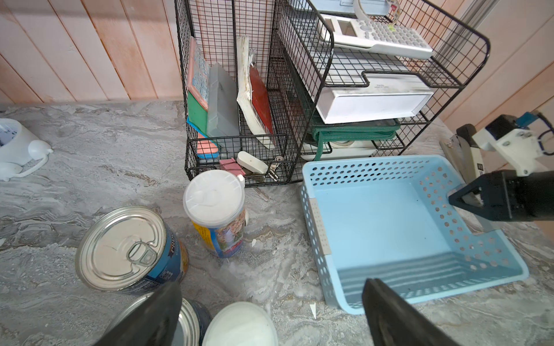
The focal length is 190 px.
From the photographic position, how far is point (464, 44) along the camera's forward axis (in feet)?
1.702

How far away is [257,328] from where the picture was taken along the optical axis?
0.170 meters

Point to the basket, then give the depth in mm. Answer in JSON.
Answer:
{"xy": [374, 215], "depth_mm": 383}

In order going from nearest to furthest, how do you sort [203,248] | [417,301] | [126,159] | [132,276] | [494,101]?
[132,276]
[417,301]
[203,248]
[126,159]
[494,101]

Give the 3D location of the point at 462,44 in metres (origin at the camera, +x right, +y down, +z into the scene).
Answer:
(0.533, -0.348, 0.542)

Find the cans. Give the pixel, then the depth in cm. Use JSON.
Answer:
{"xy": [120, 248], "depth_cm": 21.0}

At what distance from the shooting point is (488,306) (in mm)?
324

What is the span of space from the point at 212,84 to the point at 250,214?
0.876 ft

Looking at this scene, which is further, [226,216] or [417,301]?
[417,301]

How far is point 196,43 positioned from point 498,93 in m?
0.744

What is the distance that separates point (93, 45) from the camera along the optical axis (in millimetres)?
407

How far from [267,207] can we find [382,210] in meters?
0.232

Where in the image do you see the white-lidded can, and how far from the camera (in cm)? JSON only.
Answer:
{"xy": [240, 326], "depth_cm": 17.1}

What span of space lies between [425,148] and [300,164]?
13.99 inches

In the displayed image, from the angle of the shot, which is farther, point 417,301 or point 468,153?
point 468,153

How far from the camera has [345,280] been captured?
1.030 ft

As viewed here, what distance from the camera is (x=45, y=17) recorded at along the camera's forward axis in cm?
36.0

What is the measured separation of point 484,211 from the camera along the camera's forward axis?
29.9 cm

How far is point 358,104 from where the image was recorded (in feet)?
0.877

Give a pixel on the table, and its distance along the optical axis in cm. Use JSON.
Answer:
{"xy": [104, 143], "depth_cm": 40.3}

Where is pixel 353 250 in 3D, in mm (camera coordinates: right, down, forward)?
(144, 121, 342)
